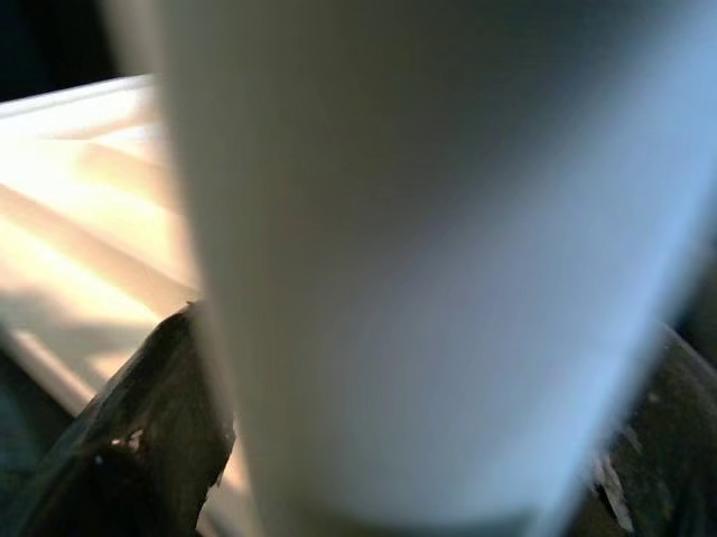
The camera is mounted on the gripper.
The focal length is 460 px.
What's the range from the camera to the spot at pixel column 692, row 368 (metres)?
approx. 0.060 m
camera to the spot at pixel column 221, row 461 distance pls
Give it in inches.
approx. 3.1 in
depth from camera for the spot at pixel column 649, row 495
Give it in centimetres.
approx. 6.5 cm
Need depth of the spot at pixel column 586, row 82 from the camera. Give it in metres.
approx. 0.046 m
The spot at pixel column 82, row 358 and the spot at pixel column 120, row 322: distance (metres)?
approx. 0.019 m
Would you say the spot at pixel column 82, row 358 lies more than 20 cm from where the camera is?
no
